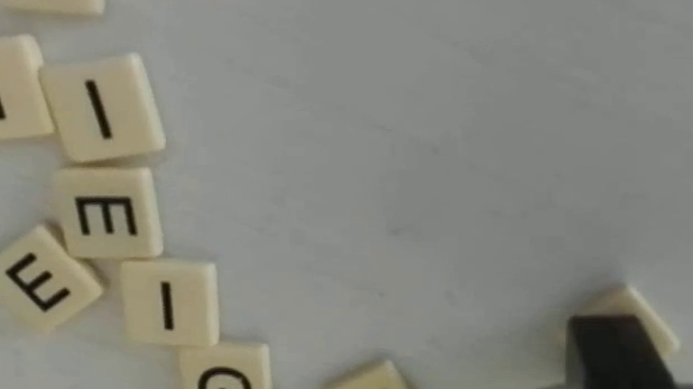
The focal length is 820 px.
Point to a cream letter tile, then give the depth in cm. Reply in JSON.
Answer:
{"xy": [650, 316], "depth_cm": 16.2}

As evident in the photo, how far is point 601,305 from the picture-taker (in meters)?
0.16

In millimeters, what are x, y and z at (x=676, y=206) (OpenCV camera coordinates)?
(65, 2, 155)

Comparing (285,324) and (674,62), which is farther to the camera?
(285,324)

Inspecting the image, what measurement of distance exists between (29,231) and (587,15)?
118mm

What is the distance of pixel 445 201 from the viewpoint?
6.37 inches

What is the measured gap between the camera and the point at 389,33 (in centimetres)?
15.3

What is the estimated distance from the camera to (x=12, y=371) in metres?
0.19

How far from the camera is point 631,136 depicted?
0.500ft

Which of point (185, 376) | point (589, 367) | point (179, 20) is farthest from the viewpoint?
point (185, 376)

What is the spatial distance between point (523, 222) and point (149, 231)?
73mm

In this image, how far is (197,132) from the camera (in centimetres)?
16.5

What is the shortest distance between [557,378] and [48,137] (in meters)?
0.11

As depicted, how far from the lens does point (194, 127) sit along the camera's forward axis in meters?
0.16

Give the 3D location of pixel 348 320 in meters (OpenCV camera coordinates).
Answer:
(0.001, 0.027, 0.173)

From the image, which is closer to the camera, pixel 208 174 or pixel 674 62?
pixel 674 62

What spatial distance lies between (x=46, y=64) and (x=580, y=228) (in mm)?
105

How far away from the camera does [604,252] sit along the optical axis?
16.0 centimetres
